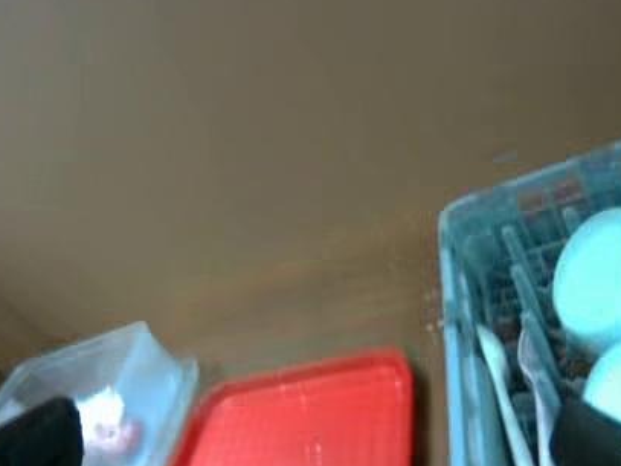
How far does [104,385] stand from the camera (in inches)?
32.45

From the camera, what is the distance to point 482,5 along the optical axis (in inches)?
20.78

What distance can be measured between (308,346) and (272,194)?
9.14 inches

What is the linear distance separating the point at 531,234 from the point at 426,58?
234 millimetres

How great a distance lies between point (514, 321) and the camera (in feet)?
1.537

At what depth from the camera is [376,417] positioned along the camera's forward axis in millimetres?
486

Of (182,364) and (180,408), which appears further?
(182,364)

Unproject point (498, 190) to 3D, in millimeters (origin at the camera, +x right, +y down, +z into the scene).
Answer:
(185, -42, 484)

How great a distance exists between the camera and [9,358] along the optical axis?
39.71 inches

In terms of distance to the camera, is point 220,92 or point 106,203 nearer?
point 220,92

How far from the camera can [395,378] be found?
50.8 centimetres

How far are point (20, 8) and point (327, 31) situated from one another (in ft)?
1.261

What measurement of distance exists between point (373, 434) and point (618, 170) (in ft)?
1.102

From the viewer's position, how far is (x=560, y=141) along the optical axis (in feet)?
1.988

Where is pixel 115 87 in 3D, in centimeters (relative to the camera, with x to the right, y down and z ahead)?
(-26.0, -19.3, 66.5)

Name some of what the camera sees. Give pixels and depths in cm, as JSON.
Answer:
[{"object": "red tray", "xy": [290, 423], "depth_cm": 54.1}]

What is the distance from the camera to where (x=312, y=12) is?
0.564 meters

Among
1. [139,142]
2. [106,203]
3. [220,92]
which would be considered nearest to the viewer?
[220,92]
